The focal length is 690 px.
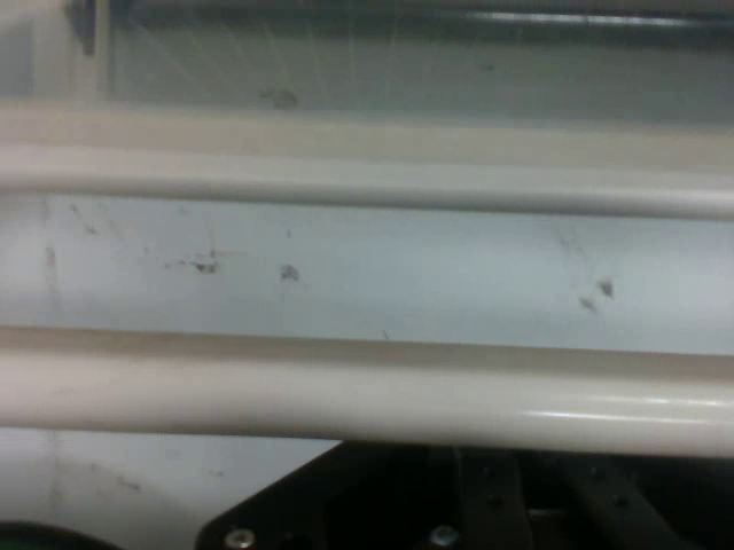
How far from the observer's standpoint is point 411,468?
0.418ft

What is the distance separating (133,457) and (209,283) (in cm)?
7.3

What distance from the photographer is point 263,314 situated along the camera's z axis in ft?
0.917

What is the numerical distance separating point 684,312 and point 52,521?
0.810 feet

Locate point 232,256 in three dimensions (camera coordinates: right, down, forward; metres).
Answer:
(-0.056, -0.007, 0.285)

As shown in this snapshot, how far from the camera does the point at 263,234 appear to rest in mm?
286

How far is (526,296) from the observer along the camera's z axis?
275mm

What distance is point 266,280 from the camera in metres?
0.282

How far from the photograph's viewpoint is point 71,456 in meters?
0.251

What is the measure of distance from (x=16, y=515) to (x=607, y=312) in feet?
0.758

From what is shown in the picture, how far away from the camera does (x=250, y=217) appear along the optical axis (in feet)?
0.944

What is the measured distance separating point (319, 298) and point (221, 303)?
40 mm

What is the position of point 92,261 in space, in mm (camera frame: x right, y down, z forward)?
(-113, -5, 288)

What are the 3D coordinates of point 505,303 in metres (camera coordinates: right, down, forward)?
(0.055, 0.012, 0.275)

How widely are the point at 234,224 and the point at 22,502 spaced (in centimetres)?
12.9

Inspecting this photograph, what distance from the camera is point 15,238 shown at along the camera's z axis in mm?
291

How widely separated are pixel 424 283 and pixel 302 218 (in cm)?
5.7

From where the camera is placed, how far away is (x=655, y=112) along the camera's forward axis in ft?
1.115
